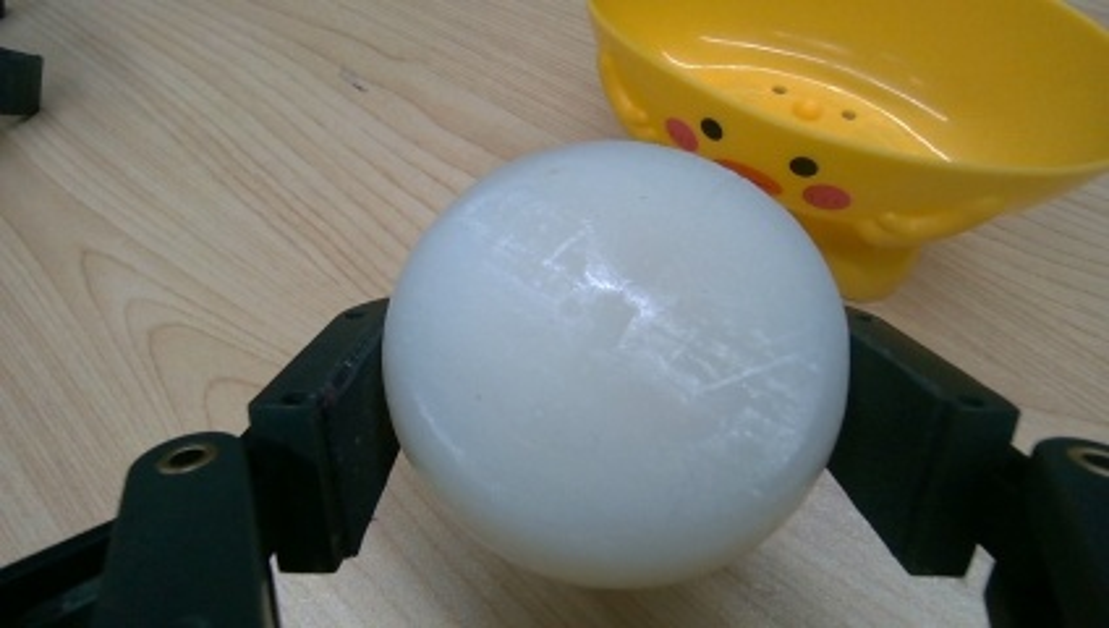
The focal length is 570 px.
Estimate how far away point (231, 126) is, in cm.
21.1
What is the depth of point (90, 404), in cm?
15.7
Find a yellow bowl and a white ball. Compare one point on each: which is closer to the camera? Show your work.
Yellow bowl: pixel (911, 113), depth ~ 15.3 cm
White ball: pixel (618, 328), depth ~ 7.1 cm
Depths: 7.1 < 15.3
Closer to the camera: white ball
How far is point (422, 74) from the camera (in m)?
0.217
